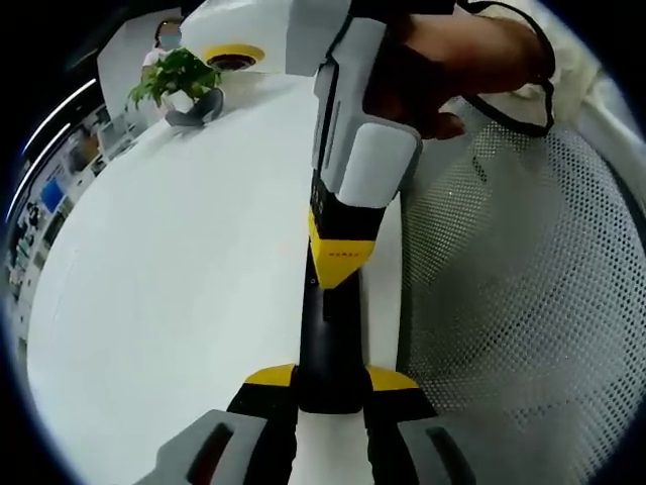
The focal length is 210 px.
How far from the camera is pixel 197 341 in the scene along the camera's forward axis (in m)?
0.132

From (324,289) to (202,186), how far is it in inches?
8.90

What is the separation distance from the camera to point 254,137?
304 mm

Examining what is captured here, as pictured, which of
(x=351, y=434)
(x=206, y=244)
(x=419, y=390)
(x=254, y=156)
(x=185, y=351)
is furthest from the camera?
(x=254, y=156)

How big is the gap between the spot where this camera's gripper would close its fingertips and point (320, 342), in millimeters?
6

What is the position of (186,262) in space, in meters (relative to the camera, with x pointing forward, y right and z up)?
(0.171, -0.142, -0.003)

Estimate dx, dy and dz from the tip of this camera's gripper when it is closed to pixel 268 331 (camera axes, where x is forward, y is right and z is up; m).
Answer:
(0.014, -0.043, -0.001)

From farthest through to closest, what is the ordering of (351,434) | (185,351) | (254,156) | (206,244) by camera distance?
(254,156) > (206,244) > (185,351) > (351,434)

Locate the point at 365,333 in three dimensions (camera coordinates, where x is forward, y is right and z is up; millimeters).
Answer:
(135, 22, -50)

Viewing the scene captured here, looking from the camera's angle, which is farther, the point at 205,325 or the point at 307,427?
the point at 205,325

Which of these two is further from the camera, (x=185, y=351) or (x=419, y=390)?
(x=185, y=351)

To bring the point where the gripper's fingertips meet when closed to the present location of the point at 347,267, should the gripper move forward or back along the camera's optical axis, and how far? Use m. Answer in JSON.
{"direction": "back", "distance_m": 0.021}

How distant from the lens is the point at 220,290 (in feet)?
0.509

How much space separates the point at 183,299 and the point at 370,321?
0.157 metres

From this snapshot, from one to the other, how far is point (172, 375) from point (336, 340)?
137 millimetres

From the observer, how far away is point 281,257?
0.564ft

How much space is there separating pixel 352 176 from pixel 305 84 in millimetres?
786

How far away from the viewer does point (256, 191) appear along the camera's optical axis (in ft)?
0.723

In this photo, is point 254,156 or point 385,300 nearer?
point 385,300

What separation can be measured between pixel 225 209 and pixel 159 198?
15.1 cm

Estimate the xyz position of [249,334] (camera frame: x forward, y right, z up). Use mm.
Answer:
(137, -59, -54)

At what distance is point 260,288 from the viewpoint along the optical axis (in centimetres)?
15.7

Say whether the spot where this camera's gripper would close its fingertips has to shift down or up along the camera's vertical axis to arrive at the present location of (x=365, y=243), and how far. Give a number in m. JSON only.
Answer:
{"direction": "up", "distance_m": 0.057}

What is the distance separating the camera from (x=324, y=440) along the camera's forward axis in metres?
0.097

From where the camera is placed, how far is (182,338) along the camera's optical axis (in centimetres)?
13.1

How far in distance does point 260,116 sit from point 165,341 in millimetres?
448

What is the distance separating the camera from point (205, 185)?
23.6 cm
